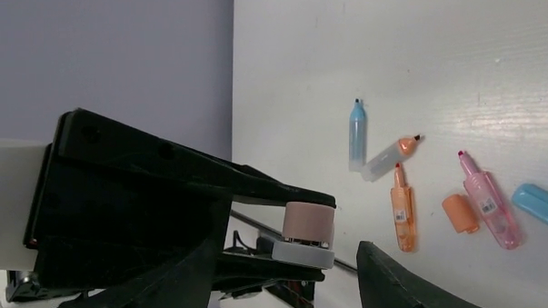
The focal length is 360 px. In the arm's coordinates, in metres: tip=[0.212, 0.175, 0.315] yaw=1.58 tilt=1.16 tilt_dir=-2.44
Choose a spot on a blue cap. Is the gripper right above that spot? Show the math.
Blue cap: at (543, 205)
Where the gripper would land: (284, 248)
Offset right in the image ~ -0.015 m (measured in the arm's xy plane; from this camera angle, the point appears right of the landing spot)
Offset up in the image ~ 0.002 m
Image right, in the arm's axes = (cos(yaw), sin(yaw)) = (cos(1.58), sin(1.58)) = (-0.009, 1.000)
Image up, in the arm's axes = (-sin(yaw), cos(yaw)) = (-1.000, -0.009)
Move = offset right * image right + offset up * image up = -0.015 * (-0.009, 1.000) + 0.002 * (-1.000, -0.009) = (-0.002, -0.015) m
Target = tip + move = (0.212, 0.175) + (-0.002, -0.015) = (0.210, 0.160) m
Length of the move = sqrt((-0.002)**2 + (-0.015)**2) = 0.015 m
Lined up (within 0.02 m)? 0.015 < 0.02, so yes
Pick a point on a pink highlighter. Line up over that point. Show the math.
Pink highlighter: at (482, 189)
Where the gripper would land: (284, 248)
Offset right in the image ~ -0.074 m (measured in the arm's xy plane; from this camera angle, the point appears right of the landing spot)
Offset up in the image ~ 0.014 m
Image right, in the arm's axes = (cos(yaw), sin(yaw)) = (cos(1.58), sin(1.58)) = (-0.009, 1.000)
Image up, in the arm's axes = (-sin(yaw), cos(yaw)) = (-1.000, -0.009)
Move = offset right * image right + offset up * image up = -0.074 * (-0.009, 1.000) + 0.014 * (-1.000, -0.009) = (-0.013, -0.074) m
Target = tip + move = (0.212, 0.175) + (-0.013, -0.074) = (0.199, 0.101) m
Length of the move = sqrt((-0.013)**2 + (-0.074)**2) = 0.075 m
Lined up before the move (within 0.02 m)? 0.075 >= 0.02, so no
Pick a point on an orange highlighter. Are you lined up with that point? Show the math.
Orange highlighter: at (404, 223)
Where the gripper would land: (284, 248)
Offset right in the image ~ -0.169 m (measured in the arm's xy plane; from this camera angle, the point appears right of the landing spot)
Offset up in the image ~ -0.032 m (measured in the arm's xy plane; from this camera angle, the point appears above the landing spot)
Image right, in the arm's axes = (cos(yaw), sin(yaw)) = (cos(1.58), sin(1.58)) = (-0.009, 1.000)
Image up, in the arm's axes = (-sin(yaw), cos(yaw)) = (-1.000, -0.009)
Move = offset right * image right + offset up * image up = -0.169 * (-0.009, 1.000) + (-0.032) * (-1.000, -0.009) = (0.034, -0.169) m
Target = tip + move = (0.212, 0.175) + (0.034, -0.169) = (0.246, 0.006) m
Length of the move = sqrt(0.034**2 + (-0.169)**2) = 0.172 m
Lined up (within 0.02 m)? 0.172 >= 0.02, so no
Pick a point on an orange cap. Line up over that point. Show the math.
Orange cap: at (461, 214)
Where the gripper would land: (284, 248)
Offset right in the image ~ -0.093 m (measured in the arm's xy plane; from this camera angle, the point appears right of the landing spot)
Offset up in the image ~ -0.014 m (measured in the arm's xy plane; from this camera angle, the point appears above the landing spot)
Image right, in the arm's axes = (cos(yaw), sin(yaw)) = (cos(1.58), sin(1.58)) = (-0.009, 1.000)
Image up, in the arm's axes = (-sin(yaw), cos(yaw)) = (-1.000, -0.009)
Move = offset right * image right + offset up * image up = -0.093 * (-0.009, 1.000) + (-0.014) * (-1.000, -0.009) = (0.015, -0.093) m
Target = tip + move = (0.212, 0.175) + (0.015, -0.093) = (0.227, 0.082) m
Length of the move = sqrt(0.015**2 + (-0.093)**2) = 0.094 m
Lined up before the move (within 0.02 m)? 0.094 >= 0.02, so no
